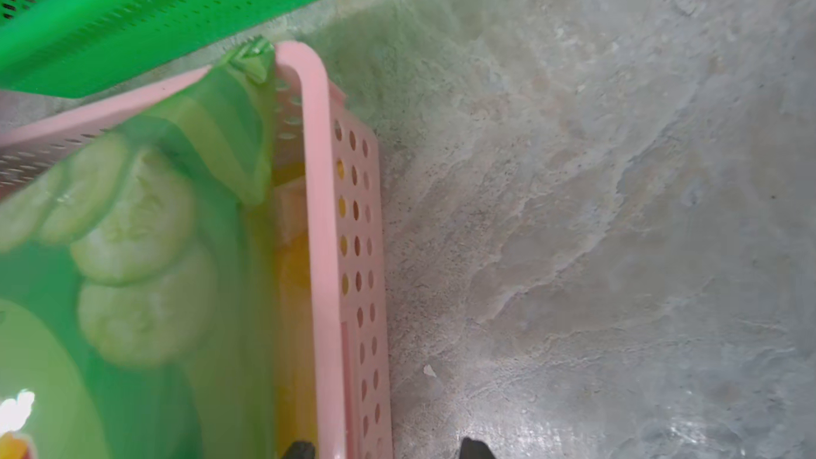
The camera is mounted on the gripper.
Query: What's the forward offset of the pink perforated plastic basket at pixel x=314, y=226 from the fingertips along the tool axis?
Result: 0.051 meters forward.
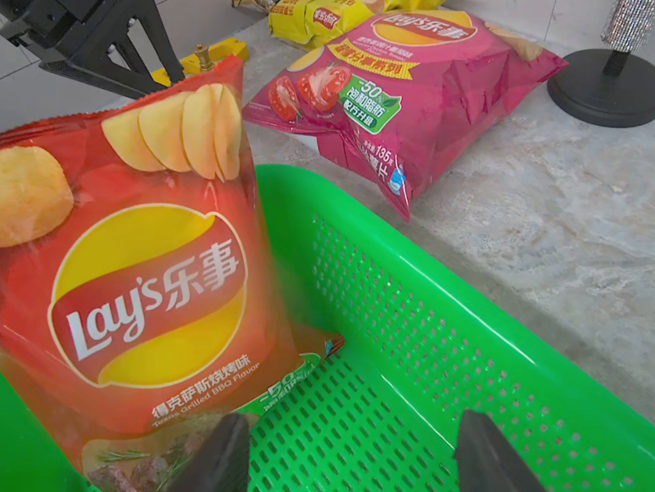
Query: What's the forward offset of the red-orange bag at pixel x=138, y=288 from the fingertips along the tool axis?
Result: 0.084 meters forward.
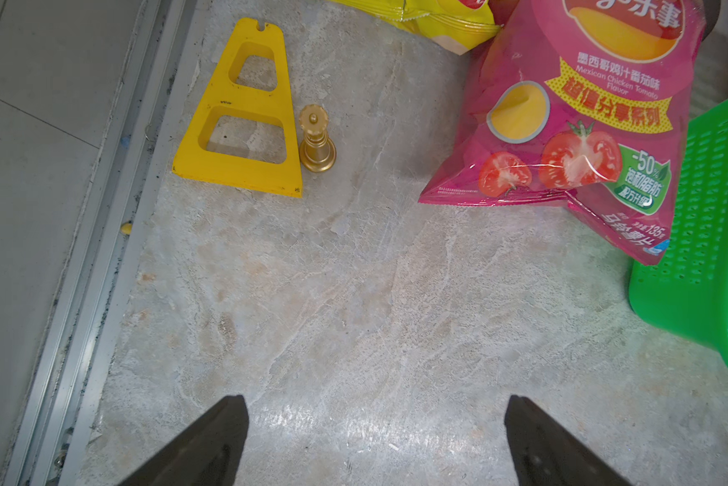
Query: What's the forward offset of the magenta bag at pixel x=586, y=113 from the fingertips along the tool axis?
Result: 0.143 meters forward.
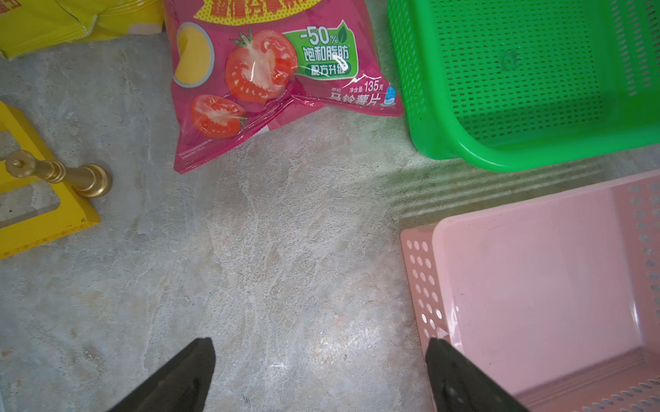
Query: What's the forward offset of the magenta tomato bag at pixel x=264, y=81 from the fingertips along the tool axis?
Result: 0.131 meters forward.
